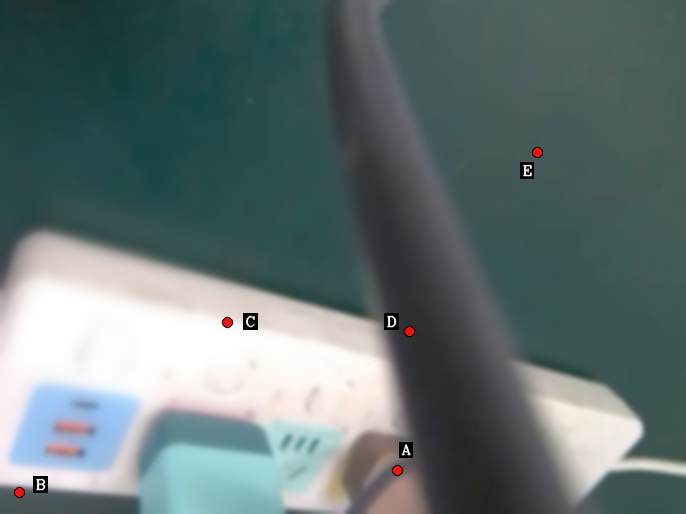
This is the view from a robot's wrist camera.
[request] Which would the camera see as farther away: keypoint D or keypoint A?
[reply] keypoint A
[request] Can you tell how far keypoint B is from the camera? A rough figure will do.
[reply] 23 cm
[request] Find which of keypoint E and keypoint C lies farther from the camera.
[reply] keypoint E
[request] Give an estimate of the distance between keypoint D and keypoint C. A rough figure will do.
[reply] 14 cm
